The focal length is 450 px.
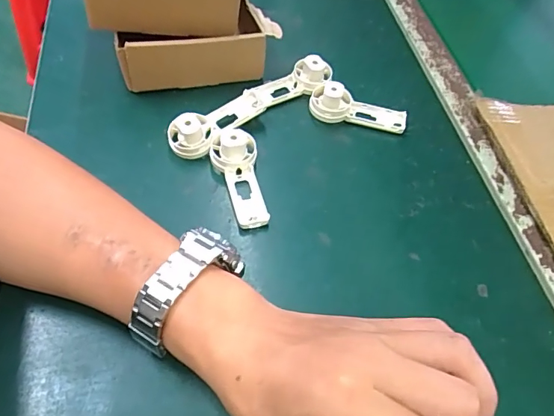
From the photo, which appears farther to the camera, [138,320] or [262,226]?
[262,226]

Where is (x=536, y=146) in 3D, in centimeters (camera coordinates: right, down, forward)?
(24.4, -5.8, 42.5)

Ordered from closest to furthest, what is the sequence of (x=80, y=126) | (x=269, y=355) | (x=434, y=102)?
(x=269, y=355), (x=80, y=126), (x=434, y=102)

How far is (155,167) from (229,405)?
0.22 metres

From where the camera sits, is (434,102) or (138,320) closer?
(138,320)

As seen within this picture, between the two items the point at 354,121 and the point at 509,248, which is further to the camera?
the point at 354,121

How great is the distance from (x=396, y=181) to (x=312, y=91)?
123mm

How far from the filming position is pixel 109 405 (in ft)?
0.91

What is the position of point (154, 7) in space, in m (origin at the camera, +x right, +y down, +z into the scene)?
(-0.103, -0.169, 0.381)

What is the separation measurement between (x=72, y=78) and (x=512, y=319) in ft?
1.43

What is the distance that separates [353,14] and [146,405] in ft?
1.60

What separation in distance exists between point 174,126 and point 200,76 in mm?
72

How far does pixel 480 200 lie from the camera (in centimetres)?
40.1

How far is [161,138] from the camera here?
0.41 meters

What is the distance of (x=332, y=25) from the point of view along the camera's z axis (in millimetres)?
524

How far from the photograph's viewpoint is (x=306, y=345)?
0.23 m

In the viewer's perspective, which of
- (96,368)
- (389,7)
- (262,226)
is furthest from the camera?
(389,7)

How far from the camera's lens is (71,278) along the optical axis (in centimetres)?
27.6

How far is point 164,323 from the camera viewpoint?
0.835 feet

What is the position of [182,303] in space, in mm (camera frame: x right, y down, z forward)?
(-54, 54, 258)

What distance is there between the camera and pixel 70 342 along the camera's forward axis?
29.8 centimetres

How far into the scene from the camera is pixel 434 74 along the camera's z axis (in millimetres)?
498

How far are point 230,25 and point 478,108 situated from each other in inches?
10.26
